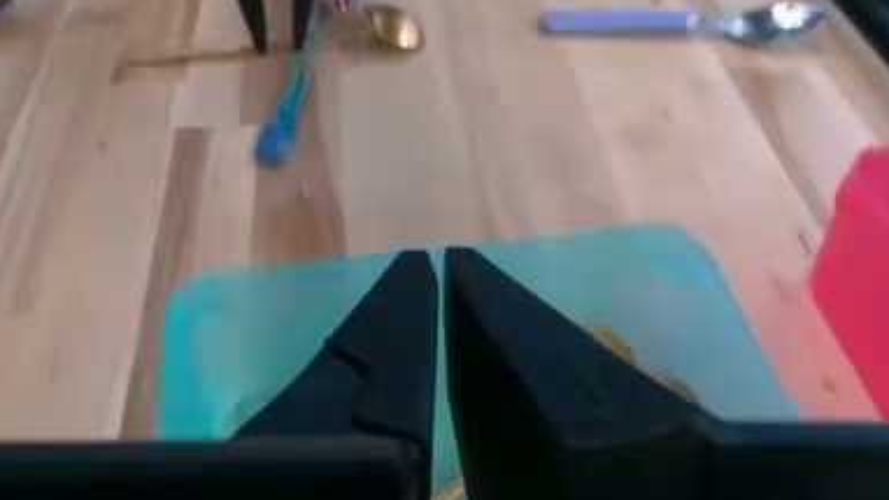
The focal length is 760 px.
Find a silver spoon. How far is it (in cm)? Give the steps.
Pixel: (773, 24)
Endpoints: (548, 33), (820, 21)
Apparent size = sqrt((820 - 548)^2 + (33 - 21)^2) = 272 px
Physical size ≈ 16.5 cm
Depth = focal length * physical size / apparent size = 760 * 16.5 / 272 = 46.1 cm
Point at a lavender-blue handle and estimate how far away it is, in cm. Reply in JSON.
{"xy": [617, 22], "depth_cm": 46.6}
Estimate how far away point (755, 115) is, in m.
0.41
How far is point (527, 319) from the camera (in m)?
0.08
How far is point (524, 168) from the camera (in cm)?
38.5
